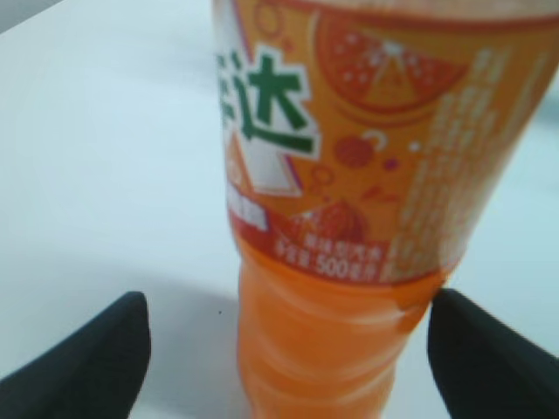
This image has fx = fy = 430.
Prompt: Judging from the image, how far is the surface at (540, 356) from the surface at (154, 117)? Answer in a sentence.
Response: The distance is about 287mm.

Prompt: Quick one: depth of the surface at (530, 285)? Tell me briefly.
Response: Maybe 231mm.

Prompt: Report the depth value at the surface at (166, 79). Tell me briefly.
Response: Around 352mm.

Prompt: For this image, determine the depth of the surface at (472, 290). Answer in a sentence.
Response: That's 223mm.

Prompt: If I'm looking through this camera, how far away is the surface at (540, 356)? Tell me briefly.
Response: Maybe 85mm.

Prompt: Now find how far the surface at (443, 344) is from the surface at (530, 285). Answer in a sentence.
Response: That's roughly 153mm.

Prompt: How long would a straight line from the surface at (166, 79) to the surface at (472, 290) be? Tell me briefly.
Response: About 273mm apart.

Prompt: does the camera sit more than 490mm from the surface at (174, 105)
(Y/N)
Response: N

